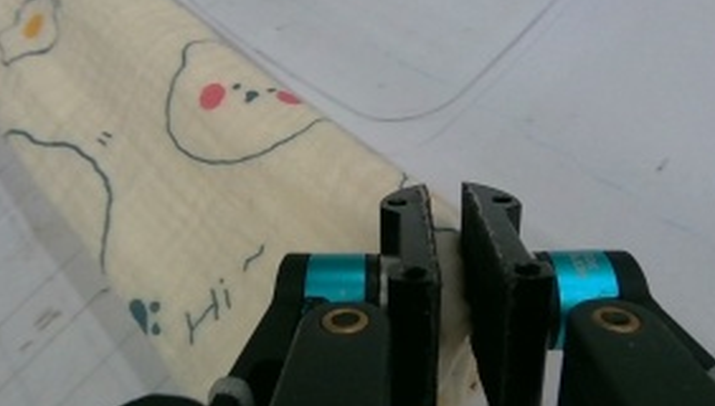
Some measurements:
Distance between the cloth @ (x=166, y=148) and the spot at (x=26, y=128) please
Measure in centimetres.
6.7 cm
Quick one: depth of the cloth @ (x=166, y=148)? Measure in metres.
0.167 m
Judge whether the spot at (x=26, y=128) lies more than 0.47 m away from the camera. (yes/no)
no
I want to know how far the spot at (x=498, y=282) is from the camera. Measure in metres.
0.079 m
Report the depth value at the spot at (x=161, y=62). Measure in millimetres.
179 mm
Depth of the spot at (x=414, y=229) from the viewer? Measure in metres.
0.091 m
